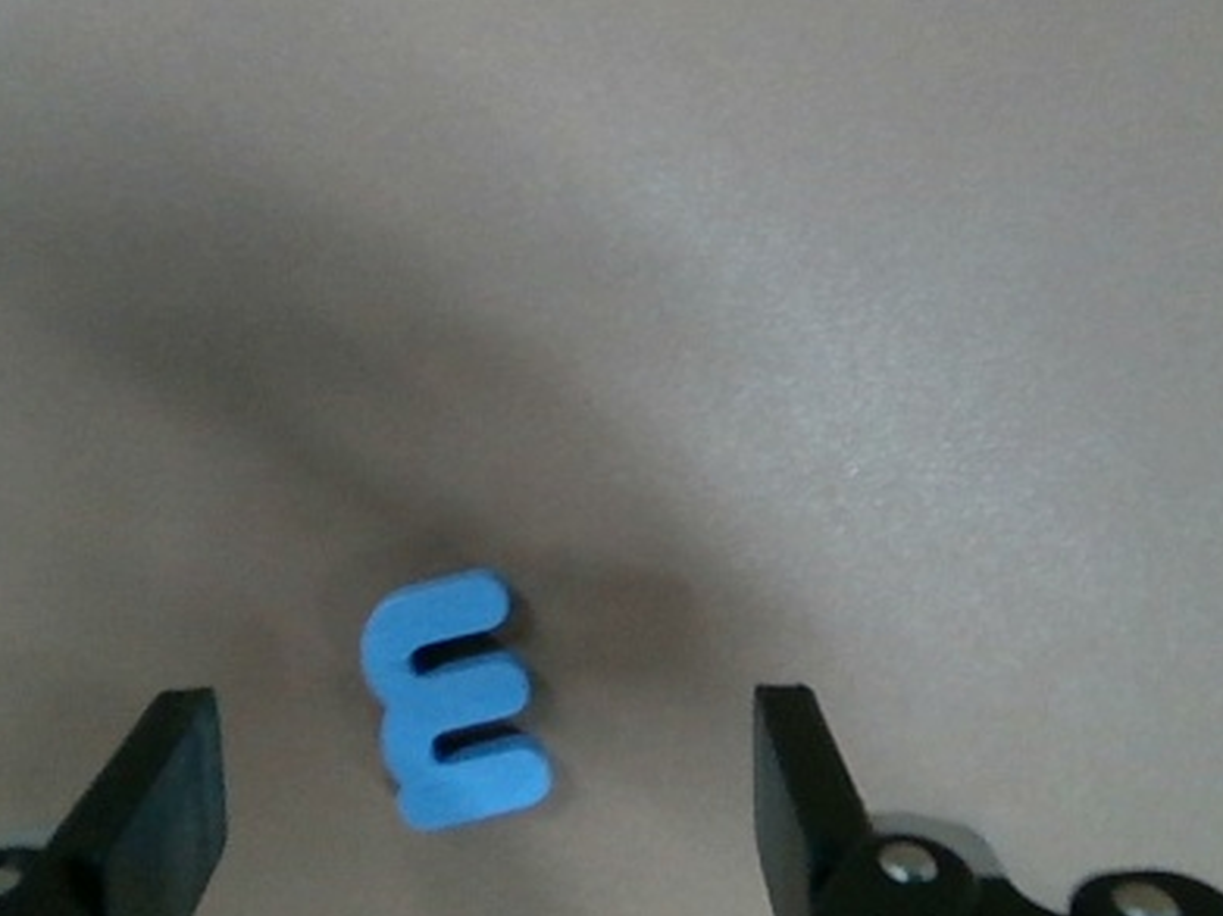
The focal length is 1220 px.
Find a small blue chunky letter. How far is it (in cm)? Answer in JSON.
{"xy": [445, 683], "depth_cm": 18.3}
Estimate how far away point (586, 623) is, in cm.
19.6
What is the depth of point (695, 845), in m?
0.195
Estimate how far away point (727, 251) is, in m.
0.199
